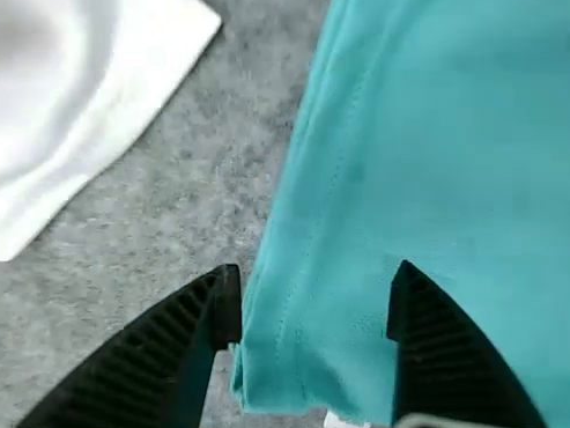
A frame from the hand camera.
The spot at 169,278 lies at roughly 0.165 metres from the camera.
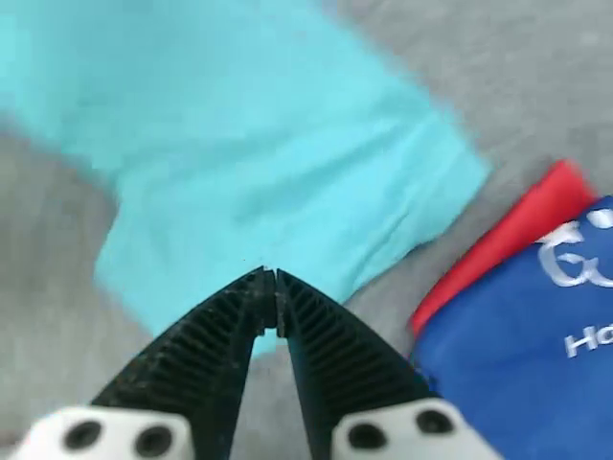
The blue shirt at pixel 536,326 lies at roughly 0.247 metres from the camera.
